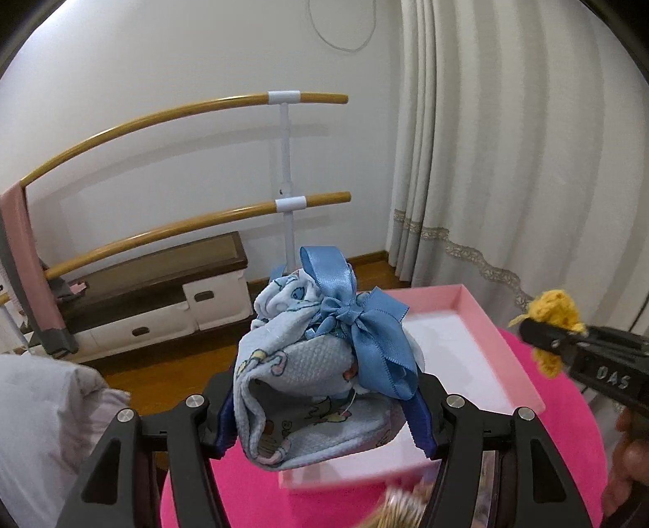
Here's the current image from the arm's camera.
Point 442,429 has a depth from the camera of 0.061 meters.
The front-to-back separation from point 346,362 back to point 381,120 is 1.082 meters.
Measured in 3D, the distance from point 306,327 to point 227,472 is 0.293 meters.
Looking through the camera, point 192,145 is about 0.972 meters away.
